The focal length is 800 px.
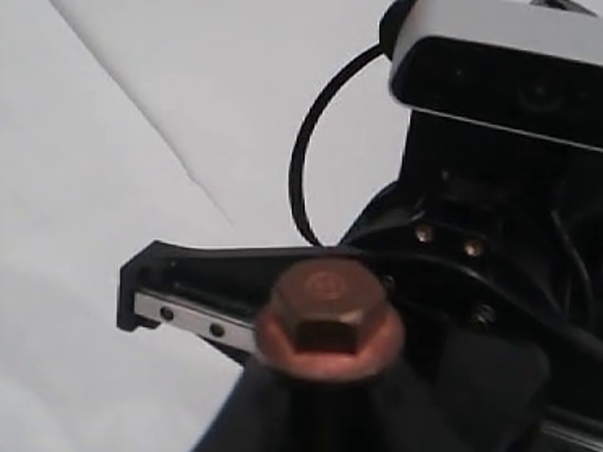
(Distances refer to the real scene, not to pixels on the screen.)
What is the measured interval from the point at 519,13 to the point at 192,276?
0.334 feet

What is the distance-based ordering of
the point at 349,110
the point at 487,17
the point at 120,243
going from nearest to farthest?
the point at 487,17 < the point at 120,243 < the point at 349,110

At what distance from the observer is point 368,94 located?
746 millimetres

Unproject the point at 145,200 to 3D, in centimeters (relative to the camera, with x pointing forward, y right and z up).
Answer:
(73.9, -14.4, 2.4)

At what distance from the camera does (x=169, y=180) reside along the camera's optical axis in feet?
2.592

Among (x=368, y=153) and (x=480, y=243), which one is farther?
(x=368, y=153)

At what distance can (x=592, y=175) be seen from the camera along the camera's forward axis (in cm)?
22.1

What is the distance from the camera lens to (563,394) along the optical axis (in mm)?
179

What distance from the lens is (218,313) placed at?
7.91 inches

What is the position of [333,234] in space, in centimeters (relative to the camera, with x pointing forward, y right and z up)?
(79.7, 3.2, -0.8)

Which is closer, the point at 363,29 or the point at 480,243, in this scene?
the point at 480,243

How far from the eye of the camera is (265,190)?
0.813 m

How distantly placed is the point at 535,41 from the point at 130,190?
0.592 m

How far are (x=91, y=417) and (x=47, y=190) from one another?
199mm

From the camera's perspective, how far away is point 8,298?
54.3 cm

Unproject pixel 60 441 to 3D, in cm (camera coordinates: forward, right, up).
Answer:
(50.5, -14.8, -13.3)

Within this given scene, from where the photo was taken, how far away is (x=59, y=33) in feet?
2.648

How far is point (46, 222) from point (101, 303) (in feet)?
0.250

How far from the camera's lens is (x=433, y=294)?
0.599 ft

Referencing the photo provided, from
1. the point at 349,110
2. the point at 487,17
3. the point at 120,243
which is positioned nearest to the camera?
the point at 487,17

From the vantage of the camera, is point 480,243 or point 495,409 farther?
point 480,243

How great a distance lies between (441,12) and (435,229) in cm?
5.1

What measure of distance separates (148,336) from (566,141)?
486 mm
